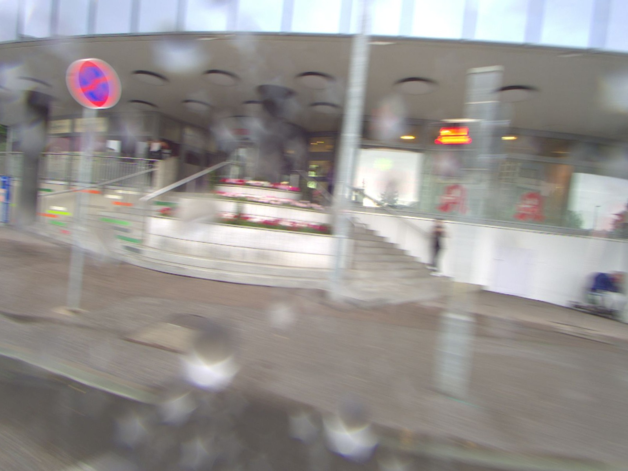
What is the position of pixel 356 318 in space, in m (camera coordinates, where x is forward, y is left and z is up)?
(6.64, -0.72, -1.37)

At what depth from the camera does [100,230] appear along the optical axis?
1083cm

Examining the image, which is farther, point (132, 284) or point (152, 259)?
point (152, 259)

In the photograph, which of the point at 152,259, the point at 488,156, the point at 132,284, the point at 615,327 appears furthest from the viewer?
the point at 615,327

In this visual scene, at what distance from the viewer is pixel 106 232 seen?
10741 mm

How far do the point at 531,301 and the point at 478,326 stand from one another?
591 centimetres

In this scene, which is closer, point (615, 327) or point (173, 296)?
point (173, 296)

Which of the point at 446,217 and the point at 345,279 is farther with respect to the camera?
the point at 446,217

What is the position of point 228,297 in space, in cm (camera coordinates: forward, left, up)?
(668, 150, -105)

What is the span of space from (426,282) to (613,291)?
238 inches

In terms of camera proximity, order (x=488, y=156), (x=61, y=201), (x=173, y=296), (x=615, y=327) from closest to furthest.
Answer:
(x=488, y=156), (x=173, y=296), (x=615, y=327), (x=61, y=201)

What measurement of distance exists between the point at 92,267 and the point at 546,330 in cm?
941

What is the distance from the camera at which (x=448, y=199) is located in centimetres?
1291

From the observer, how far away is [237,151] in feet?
55.7

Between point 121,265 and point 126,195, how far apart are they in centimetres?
558

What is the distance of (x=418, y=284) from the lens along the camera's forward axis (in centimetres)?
1092

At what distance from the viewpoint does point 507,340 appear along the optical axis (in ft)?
21.8

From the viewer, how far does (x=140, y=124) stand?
5.37 meters

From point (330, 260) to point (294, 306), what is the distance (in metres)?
2.45

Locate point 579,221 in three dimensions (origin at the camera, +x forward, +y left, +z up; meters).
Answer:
(13.10, -8.68, 0.41)

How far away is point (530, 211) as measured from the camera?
12.9m

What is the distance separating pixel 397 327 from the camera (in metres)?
6.48

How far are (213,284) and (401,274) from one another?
18.0ft
